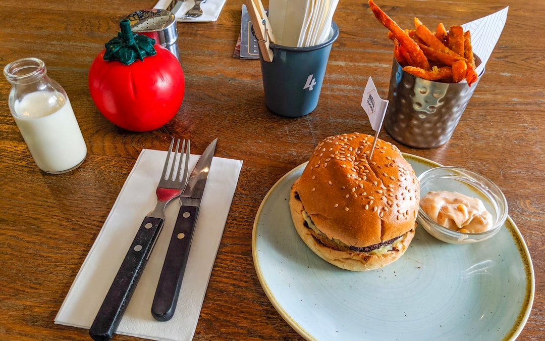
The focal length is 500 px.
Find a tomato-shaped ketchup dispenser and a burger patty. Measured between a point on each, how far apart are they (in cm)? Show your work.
Tomato-shaped ketchup dispenser: at (136, 81), depth ≈ 48.2 cm
Burger patty: at (340, 244), depth ≈ 41.7 cm
Gap in the image plane ≈ 23.7 cm
Depth gap = 48.2 - 41.7 = 6.5 cm
Distance = √(gap in the image plane² + depth gap²) = √(23.7² + 6.5²) = 24.6 cm
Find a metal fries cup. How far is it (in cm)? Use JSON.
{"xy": [424, 108], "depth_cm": 49.2}
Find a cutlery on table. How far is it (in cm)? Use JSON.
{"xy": [181, 240], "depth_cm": 41.8}
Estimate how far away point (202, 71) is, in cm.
63.2
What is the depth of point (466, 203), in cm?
44.5
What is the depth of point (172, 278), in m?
0.392
